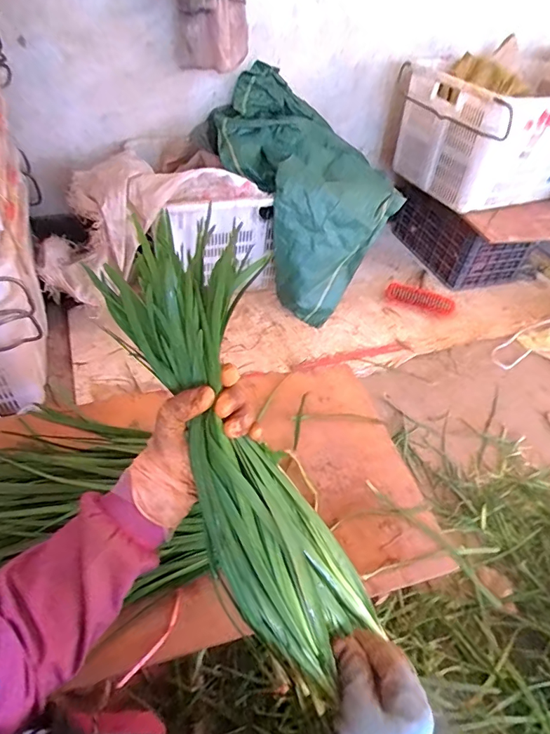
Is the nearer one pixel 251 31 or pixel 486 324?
pixel 251 31

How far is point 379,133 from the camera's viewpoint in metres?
1.633

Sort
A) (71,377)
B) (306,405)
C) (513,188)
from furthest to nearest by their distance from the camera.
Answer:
1. (513,188)
2. (71,377)
3. (306,405)

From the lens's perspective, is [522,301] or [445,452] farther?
[522,301]

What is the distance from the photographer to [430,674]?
2.468 feet

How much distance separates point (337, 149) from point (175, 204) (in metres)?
0.597

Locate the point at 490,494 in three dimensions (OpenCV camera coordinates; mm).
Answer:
(496, 293, 1038)

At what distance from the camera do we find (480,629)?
0.826 m

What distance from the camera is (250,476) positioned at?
1.212ft

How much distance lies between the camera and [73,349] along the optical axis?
3.807ft

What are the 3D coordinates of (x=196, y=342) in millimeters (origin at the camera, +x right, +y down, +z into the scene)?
(-66, -20, 376)

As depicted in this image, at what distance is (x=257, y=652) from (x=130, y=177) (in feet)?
3.438

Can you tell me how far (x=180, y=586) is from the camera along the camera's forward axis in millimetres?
549

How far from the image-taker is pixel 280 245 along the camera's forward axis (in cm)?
131.1

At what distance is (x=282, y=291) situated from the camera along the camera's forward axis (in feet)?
4.576

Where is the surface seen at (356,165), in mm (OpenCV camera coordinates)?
(257, -639, 1431)

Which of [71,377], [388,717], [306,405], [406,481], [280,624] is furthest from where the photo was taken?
[71,377]

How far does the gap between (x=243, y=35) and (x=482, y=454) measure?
4.213ft

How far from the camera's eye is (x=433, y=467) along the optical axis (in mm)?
1085

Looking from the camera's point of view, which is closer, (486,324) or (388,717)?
(388,717)

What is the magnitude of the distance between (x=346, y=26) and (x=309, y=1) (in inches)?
7.32

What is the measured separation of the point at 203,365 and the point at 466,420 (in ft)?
3.281

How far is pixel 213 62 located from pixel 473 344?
111.2 cm
